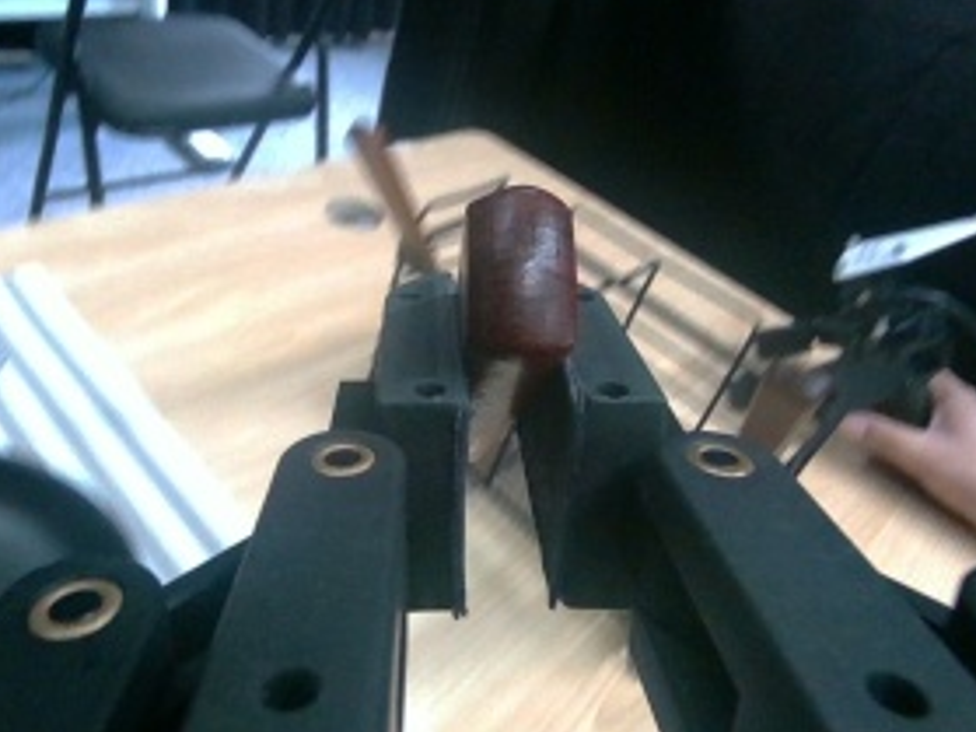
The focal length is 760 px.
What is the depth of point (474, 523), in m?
0.407
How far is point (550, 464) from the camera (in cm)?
8.6
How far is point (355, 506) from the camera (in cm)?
6.5
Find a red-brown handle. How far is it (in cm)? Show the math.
Position in the image: (519, 267)
Opposite edges: (467, 329), (575, 329)
Size in the image = 575 - 467 = 108 px
True size ~ 1.2 cm
Depth = focal length * true size / size in the image = 760 * 1.2 / 108 = 8.4 cm
